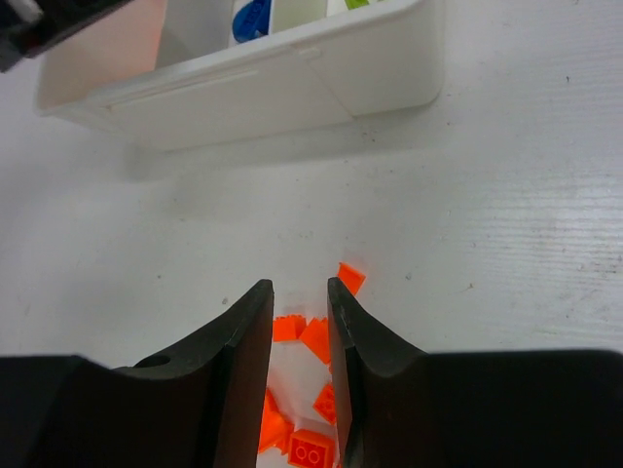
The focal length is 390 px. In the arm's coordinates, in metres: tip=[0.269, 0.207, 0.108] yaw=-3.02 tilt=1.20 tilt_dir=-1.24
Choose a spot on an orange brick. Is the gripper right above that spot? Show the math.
Orange brick: at (312, 448)
Going straight down, the gripper lands at: (374, 304)
Offset right in the image ≈ -0.036 m
Offset up in the image ≈ -0.078 m
Image right, in the arm's axes = (cos(yaw), sin(yaw)) = (cos(-3.02), sin(-3.02)) = (-0.993, -0.121)
Image up, in the arm's axes = (-sin(yaw), cos(yaw)) = (0.121, -0.993)
Move = offset right × image right + offset up × image up = -0.036 × (-0.993, -0.121) + (-0.078) × (0.121, -0.993) = (0.026, 0.082) m
New position = tip + move = (0.269, 0.207) + (0.026, 0.082) = (0.295, 0.289) m
Distance to move = √(0.026² + 0.082²) = 0.086 m
Lined up (within 0.02 m)? 0.086 ≥ 0.02, so no
